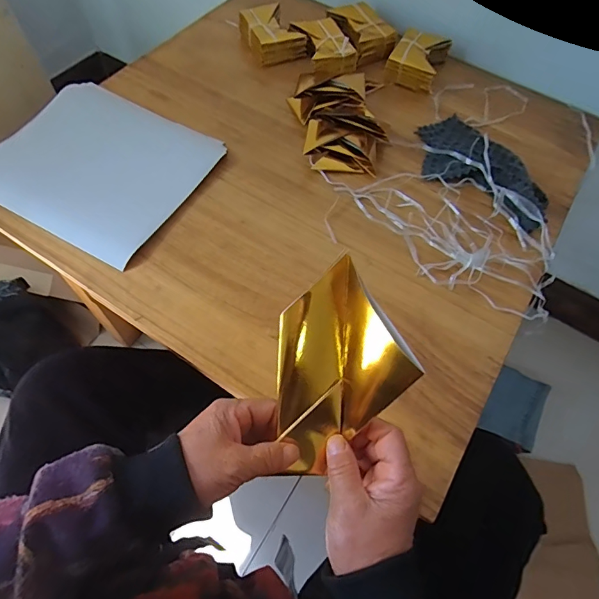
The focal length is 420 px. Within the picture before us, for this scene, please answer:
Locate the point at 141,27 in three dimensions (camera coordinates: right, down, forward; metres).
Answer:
(-0.446, -0.766, 1.191)

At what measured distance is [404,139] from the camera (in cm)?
60.3

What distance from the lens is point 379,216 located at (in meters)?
0.535

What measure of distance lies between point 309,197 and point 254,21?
33.8 centimetres

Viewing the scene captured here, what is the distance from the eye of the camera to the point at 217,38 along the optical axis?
70.3 centimetres

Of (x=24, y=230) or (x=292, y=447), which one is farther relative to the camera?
(x=24, y=230)

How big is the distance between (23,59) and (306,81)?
0.740 meters

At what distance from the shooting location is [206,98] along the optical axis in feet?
2.030

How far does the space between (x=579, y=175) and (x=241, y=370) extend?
1.755 feet

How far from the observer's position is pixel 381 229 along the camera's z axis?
1.731ft

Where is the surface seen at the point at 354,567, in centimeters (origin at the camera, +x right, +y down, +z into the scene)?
(3.5, 16.9, 26.7)

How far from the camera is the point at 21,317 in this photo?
0.810m

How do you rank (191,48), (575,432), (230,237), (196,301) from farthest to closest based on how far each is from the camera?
1. (575,432)
2. (191,48)
3. (230,237)
4. (196,301)

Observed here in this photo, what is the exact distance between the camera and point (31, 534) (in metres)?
0.242

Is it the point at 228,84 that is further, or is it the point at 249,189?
the point at 228,84

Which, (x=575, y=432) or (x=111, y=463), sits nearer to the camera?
(x=111, y=463)

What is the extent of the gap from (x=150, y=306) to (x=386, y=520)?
1.033ft

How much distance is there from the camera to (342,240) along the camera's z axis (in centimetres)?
51.6

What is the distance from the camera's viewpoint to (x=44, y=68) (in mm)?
1124

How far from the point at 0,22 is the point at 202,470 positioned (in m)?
1.070

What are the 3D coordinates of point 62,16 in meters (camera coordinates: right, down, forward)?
(-0.613, -0.730, 1.093)

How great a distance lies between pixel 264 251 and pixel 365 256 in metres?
0.121

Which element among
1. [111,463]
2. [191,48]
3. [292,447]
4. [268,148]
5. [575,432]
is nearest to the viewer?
[111,463]
